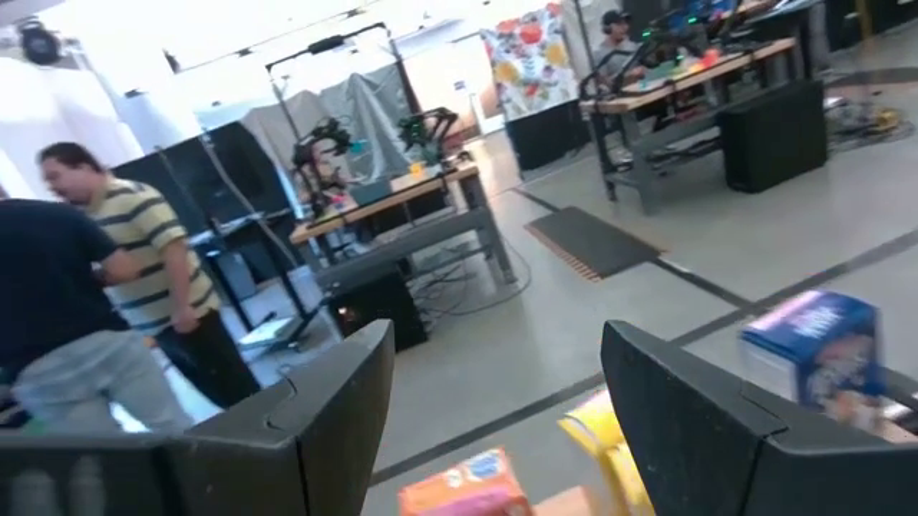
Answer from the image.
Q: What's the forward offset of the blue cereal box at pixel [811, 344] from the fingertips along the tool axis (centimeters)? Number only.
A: 15.5
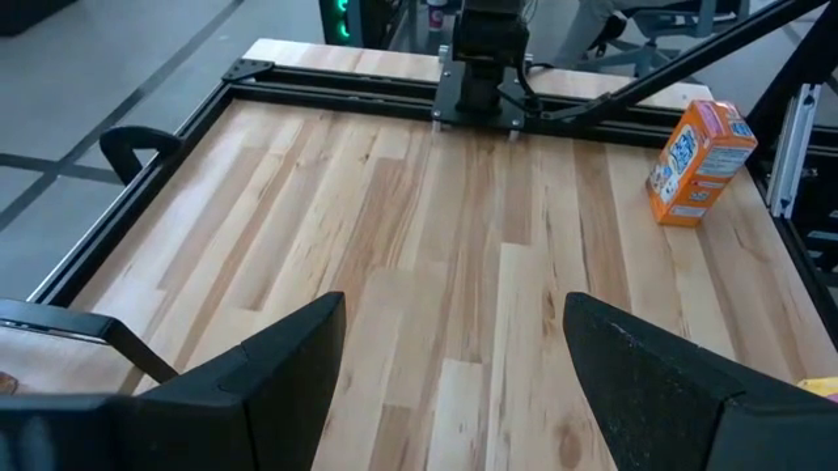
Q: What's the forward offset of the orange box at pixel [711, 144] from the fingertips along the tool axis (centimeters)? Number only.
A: 31.4
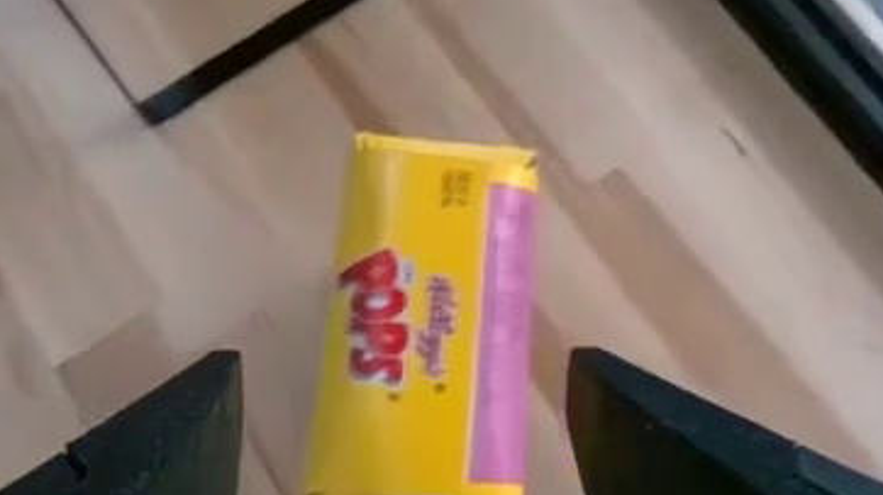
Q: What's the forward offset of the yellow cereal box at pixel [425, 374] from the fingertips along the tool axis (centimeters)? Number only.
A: 2.9
